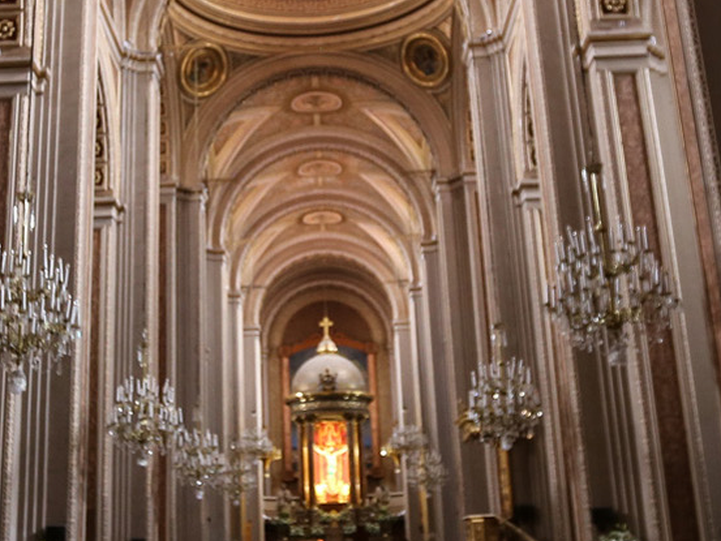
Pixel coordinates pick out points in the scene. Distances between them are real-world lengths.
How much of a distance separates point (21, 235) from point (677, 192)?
6.70m

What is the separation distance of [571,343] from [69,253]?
625cm

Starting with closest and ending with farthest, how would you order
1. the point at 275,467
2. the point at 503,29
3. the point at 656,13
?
the point at 656,13 < the point at 503,29 < the point at 275,467

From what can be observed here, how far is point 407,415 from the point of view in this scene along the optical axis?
38570 millimetres

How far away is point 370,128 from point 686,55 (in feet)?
74.2

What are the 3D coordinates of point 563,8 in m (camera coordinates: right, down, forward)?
(2.49, -3.26, 13.97)

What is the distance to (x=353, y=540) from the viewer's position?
104 ft

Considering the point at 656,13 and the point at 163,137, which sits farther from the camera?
the point at 163,137

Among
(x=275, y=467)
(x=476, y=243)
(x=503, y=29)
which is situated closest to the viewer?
(x=503, y=29)

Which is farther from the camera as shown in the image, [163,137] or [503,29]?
[163,137]

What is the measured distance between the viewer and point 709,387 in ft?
35.3

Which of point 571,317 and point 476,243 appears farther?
point 476,243

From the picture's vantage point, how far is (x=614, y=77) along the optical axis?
12459 millimetres

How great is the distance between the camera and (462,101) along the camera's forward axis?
83.4ft

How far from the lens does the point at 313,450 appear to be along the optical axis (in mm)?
40878

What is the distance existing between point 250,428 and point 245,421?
47 centimetres

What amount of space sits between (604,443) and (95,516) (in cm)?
672

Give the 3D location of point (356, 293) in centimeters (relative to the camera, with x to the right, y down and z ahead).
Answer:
(-27, 99, 4616)

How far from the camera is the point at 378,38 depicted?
2584cm

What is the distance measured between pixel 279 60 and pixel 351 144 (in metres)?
5.14

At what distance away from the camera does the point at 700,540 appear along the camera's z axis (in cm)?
1062

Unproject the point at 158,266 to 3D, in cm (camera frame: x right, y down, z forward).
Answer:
(-402, -7, 2147)

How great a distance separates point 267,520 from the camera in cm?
3408
